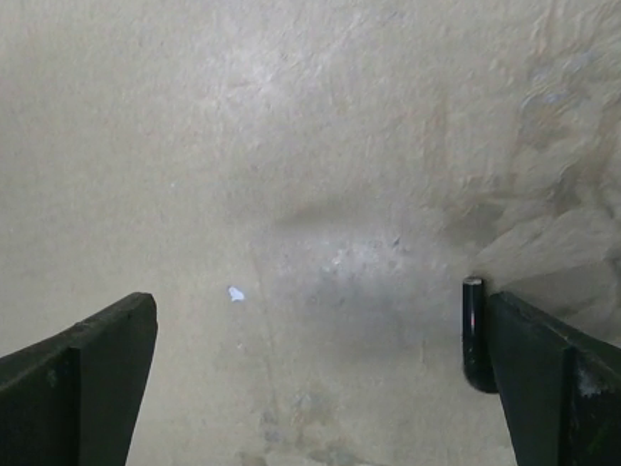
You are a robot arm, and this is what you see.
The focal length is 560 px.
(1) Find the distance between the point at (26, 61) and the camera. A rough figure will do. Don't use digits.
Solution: seven inches
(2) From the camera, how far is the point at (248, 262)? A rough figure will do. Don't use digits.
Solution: seven inches
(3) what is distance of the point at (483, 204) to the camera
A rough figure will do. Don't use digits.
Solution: six inches
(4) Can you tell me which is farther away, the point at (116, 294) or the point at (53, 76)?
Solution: the point at (116, 294)
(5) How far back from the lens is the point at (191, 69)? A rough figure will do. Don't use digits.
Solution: six inches
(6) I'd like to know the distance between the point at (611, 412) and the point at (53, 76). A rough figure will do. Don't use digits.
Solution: seven inches
